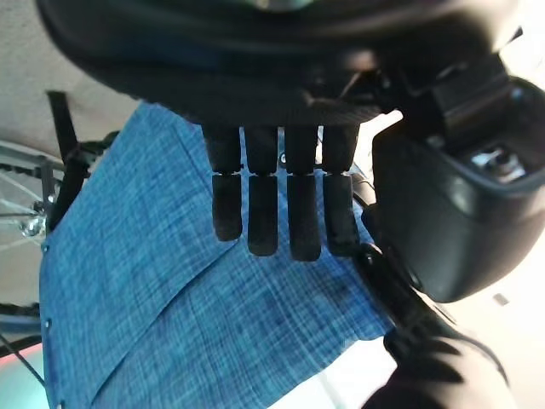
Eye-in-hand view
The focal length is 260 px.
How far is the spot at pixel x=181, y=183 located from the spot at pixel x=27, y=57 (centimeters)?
Roughly 58 cm in a straight line.
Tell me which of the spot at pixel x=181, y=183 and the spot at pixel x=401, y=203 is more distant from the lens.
The spot at pixel x=181, y=183 lies farther out.
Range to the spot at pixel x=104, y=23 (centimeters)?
Close to 4 cm.
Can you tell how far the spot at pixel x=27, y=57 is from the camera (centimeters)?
About 51 cm.
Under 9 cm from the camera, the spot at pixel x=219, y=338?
Nope
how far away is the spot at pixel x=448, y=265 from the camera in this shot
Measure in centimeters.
About 6 cm from the camera.
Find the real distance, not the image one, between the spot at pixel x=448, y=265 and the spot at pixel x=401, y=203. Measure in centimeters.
I'd say 2 cm.
